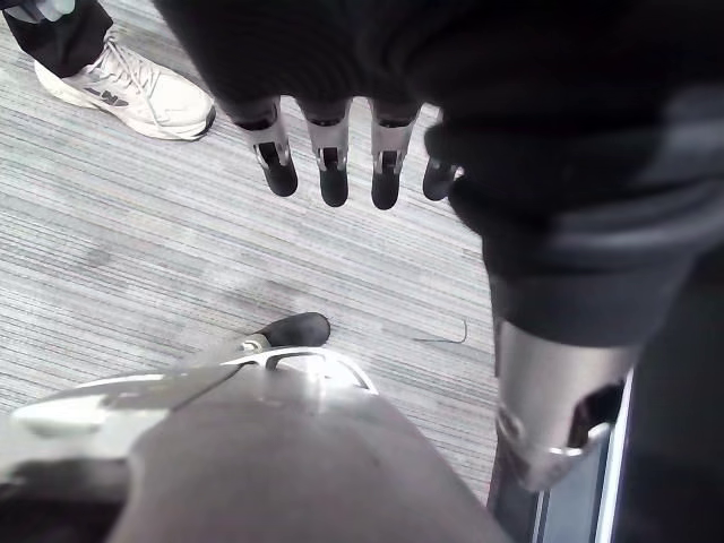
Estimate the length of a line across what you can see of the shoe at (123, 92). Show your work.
Real size: about 11.1 cm
Edges: (114, 116), (140, 55)
Size in the image = sqrt((140 - 114)^2 + (116 - 55)^2) = 66 px
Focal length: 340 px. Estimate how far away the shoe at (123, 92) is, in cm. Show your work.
Distance from the camera = focal length * real size / size in the image = 340 * 11.1 / 66 = 57.2 cm
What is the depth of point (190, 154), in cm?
61.9
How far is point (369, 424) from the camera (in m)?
0.15
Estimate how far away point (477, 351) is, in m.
0.64
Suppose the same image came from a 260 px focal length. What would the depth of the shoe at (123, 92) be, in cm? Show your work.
Distance from the camera = focal length * real size / size in the image = 260 * 11.1 / 66 = 43.7 cm
